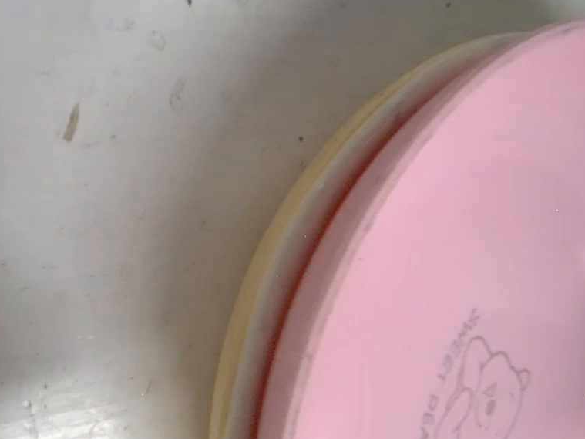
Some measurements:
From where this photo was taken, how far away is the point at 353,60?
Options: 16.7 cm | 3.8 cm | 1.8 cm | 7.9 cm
16.7 cm
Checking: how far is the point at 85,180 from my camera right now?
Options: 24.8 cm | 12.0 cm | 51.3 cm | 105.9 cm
12.0 cm
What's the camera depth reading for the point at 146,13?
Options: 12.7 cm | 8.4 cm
12.7 cm
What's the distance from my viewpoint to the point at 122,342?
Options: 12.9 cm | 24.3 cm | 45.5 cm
12.9 cm
